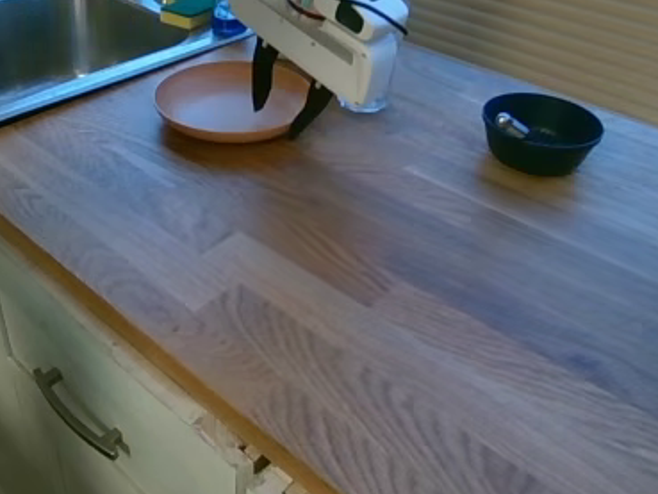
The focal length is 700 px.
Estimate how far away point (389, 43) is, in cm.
66.0
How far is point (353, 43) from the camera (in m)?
0.65
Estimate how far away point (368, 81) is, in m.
0.66
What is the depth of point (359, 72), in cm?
66.9
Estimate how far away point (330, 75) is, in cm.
69.7
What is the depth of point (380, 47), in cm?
65.1
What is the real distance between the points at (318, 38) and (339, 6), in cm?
6.2
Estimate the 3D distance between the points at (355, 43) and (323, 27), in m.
0.05
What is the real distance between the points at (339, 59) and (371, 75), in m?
0.04
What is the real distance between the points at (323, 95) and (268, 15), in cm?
10.1
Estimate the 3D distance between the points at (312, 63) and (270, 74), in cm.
8.5
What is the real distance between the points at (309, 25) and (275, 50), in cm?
7.1
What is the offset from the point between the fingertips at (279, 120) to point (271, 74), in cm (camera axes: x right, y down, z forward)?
-0.9, -5.1, -1.8
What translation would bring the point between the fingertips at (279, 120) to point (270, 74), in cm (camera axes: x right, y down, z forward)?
-1.1, -5.0, -2.1
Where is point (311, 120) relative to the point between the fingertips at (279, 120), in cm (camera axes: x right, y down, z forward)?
3.2, 0.3, -4.6
